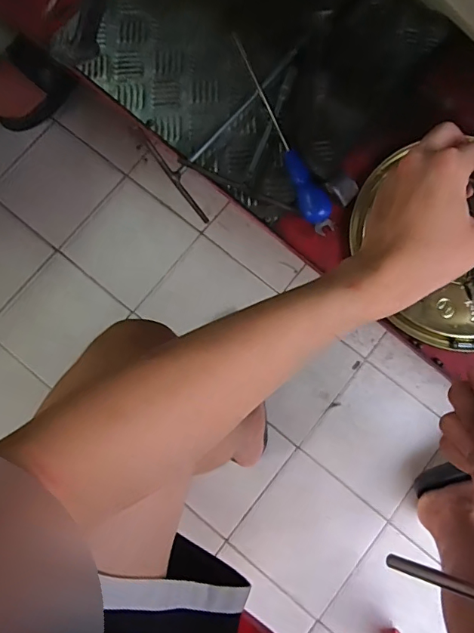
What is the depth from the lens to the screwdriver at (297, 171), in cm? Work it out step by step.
Edge pixels: (232, 34), (329, 229)
Physical span across the line of sight ≈ 27.0 cm
Span in pixels = √((329 − 232)² + (229 − 34)²) = 218 px
Focal length ≈ 460 px
Depth = focal length × physical span / span in pixels = 460 × 27.0 / 218 = 57.0 cm
